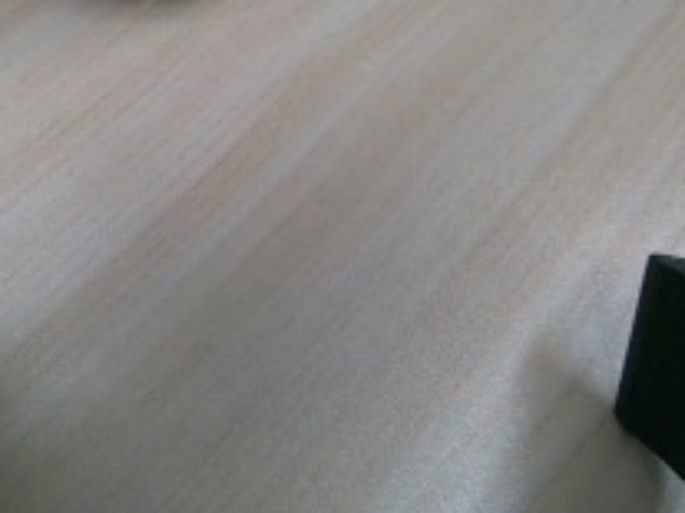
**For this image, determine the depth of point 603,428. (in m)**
Roughly 0.107 m from the viewpoint.

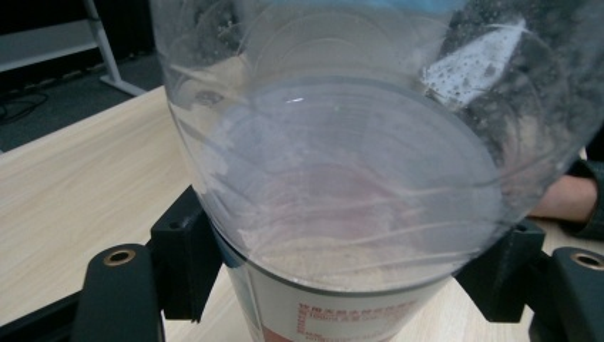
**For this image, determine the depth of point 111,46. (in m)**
Roughly 2.169 m from the viewpoint.

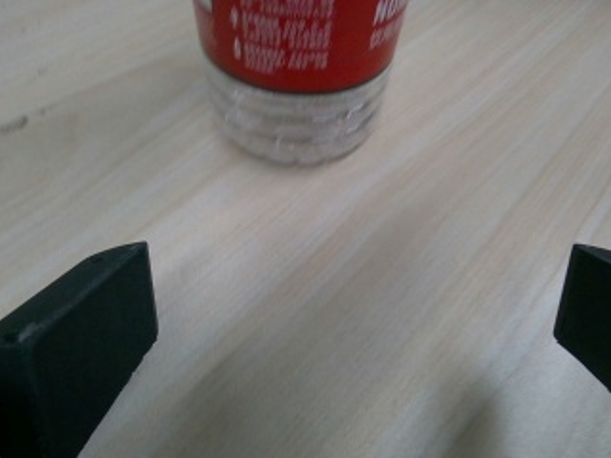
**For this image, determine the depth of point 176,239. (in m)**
Roughly 0.136 m from the viewpoint.

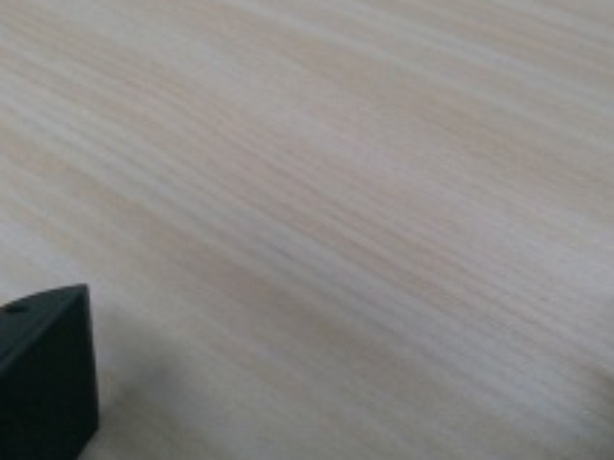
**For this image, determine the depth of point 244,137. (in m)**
Roughly 0.126 m from the viewpoint.

